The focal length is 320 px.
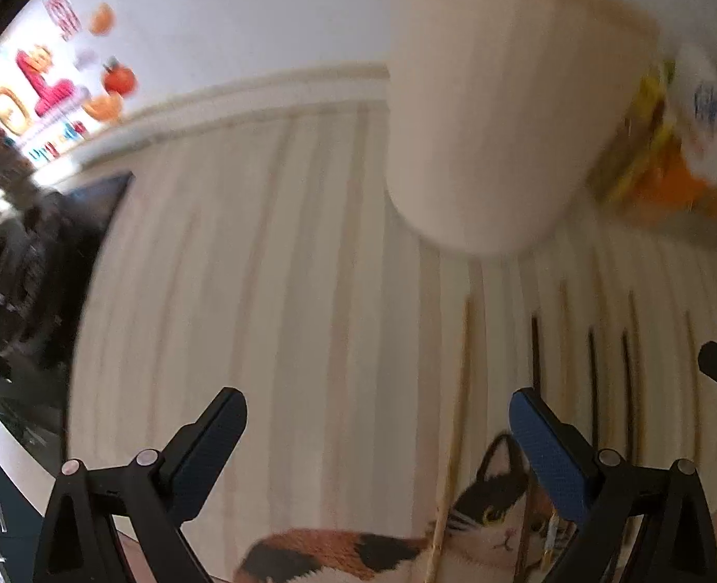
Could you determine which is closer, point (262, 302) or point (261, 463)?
point (261, 463)

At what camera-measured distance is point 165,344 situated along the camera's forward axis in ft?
0.800

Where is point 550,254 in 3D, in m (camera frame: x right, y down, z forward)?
(0.164, -0.032, 0.237)

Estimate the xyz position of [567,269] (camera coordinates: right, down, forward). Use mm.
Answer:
(178, -19, 231)

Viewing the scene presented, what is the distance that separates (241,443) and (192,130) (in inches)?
14.31

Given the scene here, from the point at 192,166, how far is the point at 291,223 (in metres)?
0.176

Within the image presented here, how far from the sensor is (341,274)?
248 mm

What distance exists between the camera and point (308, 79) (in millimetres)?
286

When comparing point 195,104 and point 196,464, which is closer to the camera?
point 196,464

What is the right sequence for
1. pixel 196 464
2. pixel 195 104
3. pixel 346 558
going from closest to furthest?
pixel 196 464 < pixel 346 558 < pixel 195 104

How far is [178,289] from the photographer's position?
0.261 meters

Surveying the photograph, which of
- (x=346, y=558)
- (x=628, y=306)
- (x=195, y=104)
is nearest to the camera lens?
(x=346, y=558)

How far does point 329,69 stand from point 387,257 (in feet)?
0.695

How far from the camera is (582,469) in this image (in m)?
0.055

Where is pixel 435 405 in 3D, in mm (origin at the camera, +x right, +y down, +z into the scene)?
(53, 79, 208)

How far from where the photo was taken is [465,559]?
0.162m

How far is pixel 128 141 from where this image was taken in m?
0.335

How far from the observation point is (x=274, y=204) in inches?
11.04

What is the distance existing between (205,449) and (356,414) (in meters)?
0.148

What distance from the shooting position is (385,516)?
0.600 feet

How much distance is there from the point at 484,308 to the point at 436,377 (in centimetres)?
6.4

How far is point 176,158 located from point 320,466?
0.383 m
